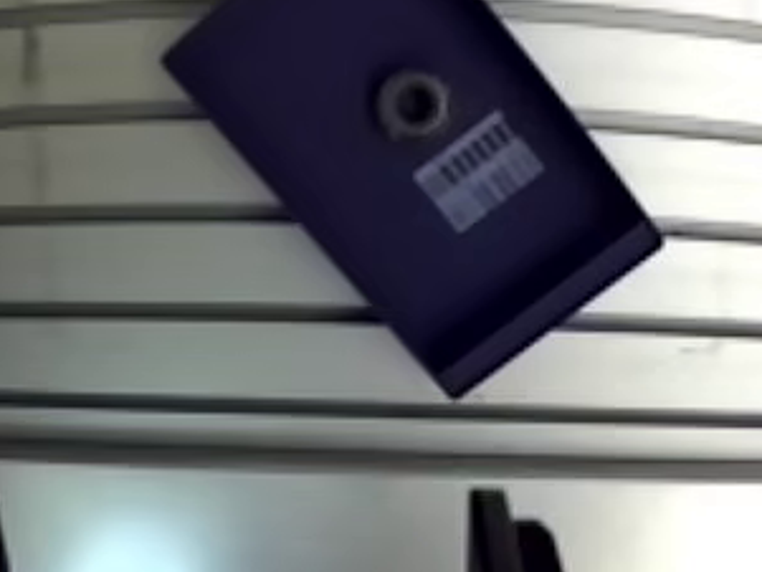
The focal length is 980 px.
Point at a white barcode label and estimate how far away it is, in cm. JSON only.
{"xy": [487, 168], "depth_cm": 44.1}
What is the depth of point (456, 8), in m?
0.415
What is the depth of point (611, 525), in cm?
50.9
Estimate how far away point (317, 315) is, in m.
0.483
